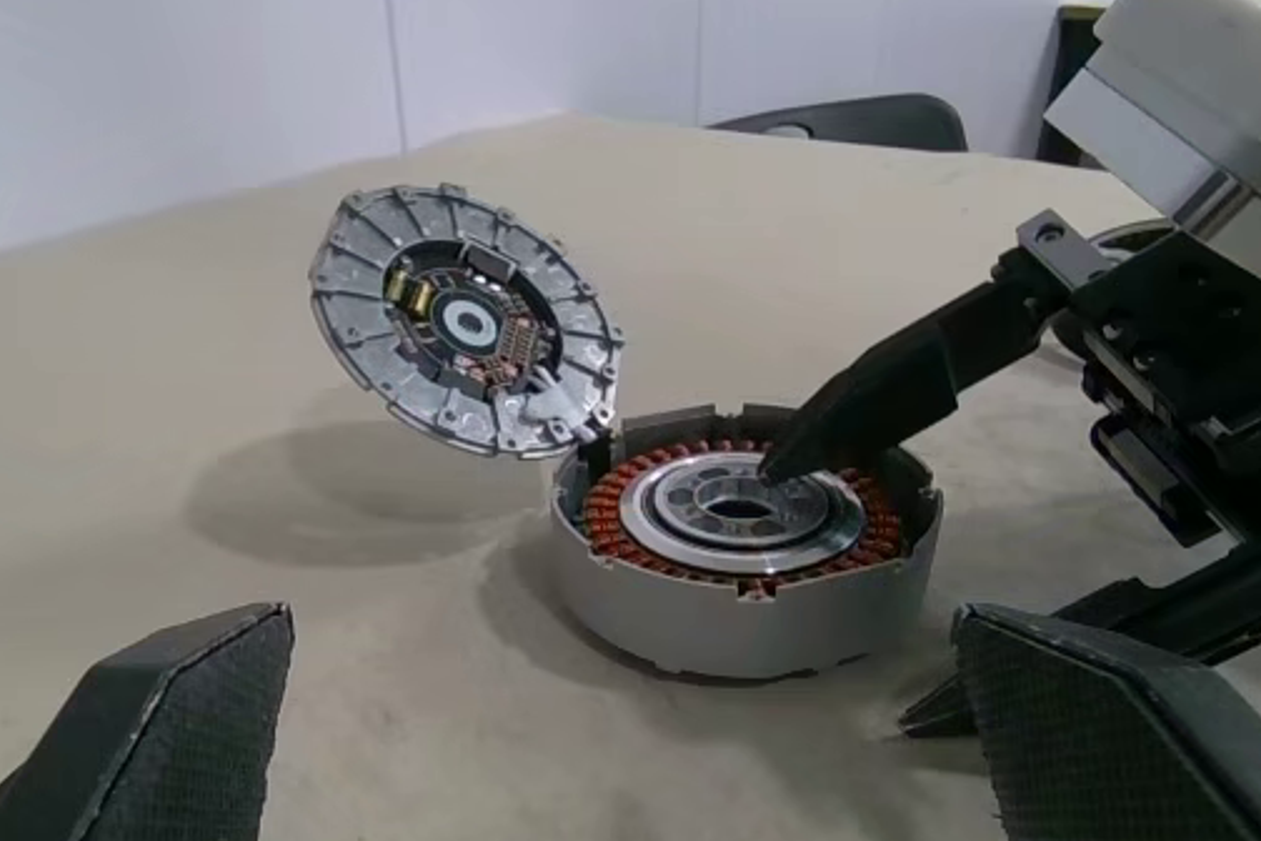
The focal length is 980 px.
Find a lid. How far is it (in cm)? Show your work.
Location: (456, 311)
Opposite edges: (318, 251), (614, 391)
Apparent span = √((614 − 318)² + (391 − 251)²) = 327 px
Physical span ≈ 8.7 cm
Distance = focal length × physical span / apparent span = 980 × 8.7 / 327 = 26.1 cm
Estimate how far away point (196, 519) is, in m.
0.303
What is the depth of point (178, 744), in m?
0.075
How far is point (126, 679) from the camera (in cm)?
7.5
